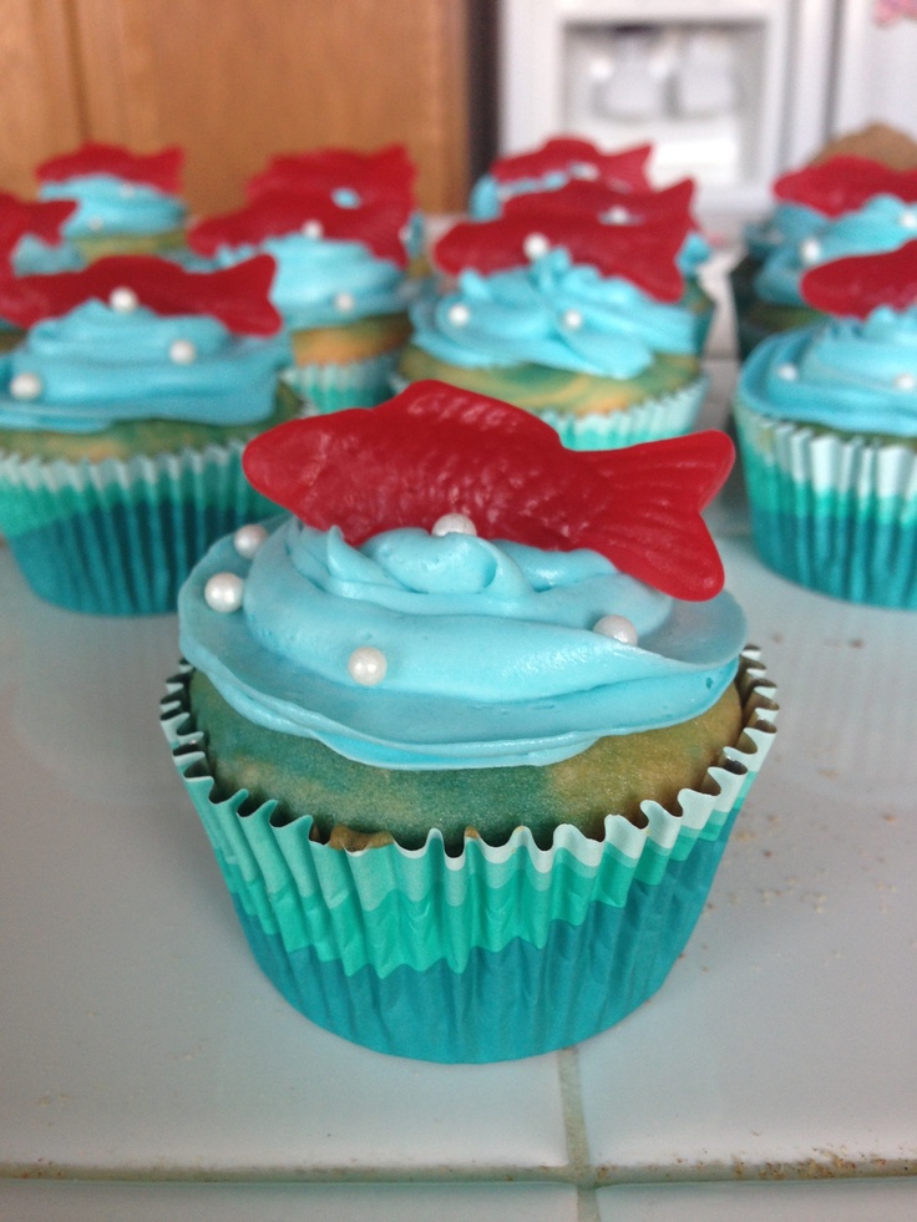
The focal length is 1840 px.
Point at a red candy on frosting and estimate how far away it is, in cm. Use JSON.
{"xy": [501, 482], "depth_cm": 21.5}
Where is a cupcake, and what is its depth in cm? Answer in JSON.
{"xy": [467, 721], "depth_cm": 19.8}
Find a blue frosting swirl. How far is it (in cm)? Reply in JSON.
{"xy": [452, 648], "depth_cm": 20.1}
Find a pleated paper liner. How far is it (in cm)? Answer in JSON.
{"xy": [472, 908], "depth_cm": 20.4}
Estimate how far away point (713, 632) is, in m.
0.215
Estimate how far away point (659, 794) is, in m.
0.206
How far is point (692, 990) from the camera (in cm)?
22.4
